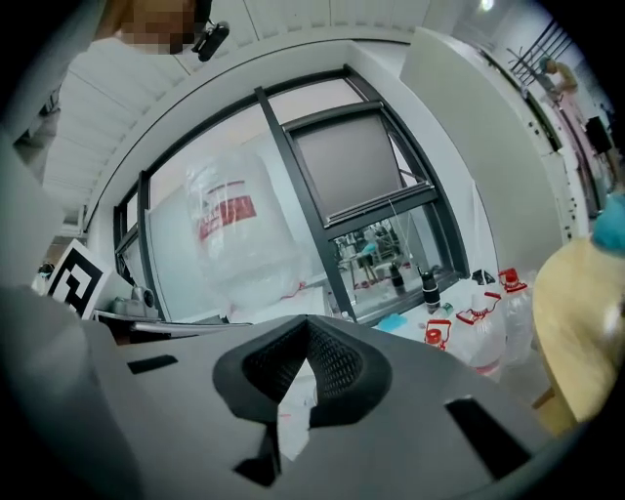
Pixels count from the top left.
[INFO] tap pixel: no tap visible
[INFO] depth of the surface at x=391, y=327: 0.741 metres
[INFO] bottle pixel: x=239, y=234
